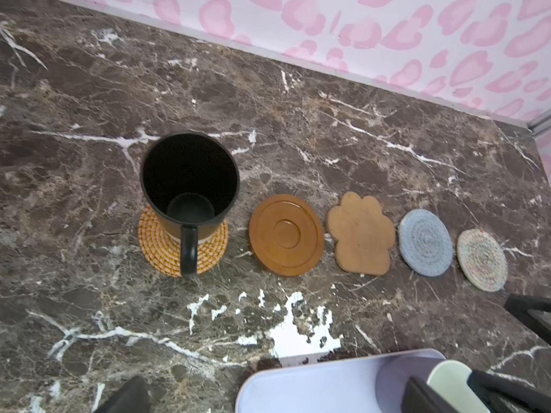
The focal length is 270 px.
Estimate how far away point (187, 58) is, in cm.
41.3
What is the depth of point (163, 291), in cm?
31.2
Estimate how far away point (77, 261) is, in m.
0.296
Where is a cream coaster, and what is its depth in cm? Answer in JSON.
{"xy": [480, 260], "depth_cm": 46.2}
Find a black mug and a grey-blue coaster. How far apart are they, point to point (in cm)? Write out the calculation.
Black mug: at (189, 182), depth ≈ 32.3 cm
Grey-blue coaster: at (426, 243), depth ≈ 43.8 cm
Gap across the image ≈ 35.8 cm
Depth gap = 43.8 - 32.3 = 11.5 cm
Distance = √(gap across the image² + depth gap²) = √(35.8² + 11.5²) = 37.6 cm
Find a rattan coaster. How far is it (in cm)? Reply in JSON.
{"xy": [164, 249], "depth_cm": 32.0}
